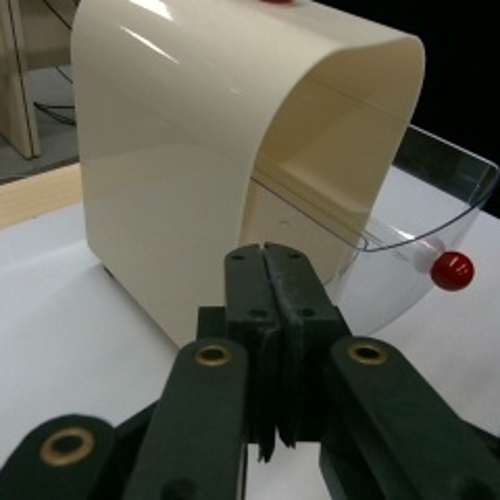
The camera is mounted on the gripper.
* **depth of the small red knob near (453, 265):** 19.1cm
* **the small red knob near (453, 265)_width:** 1.6cm
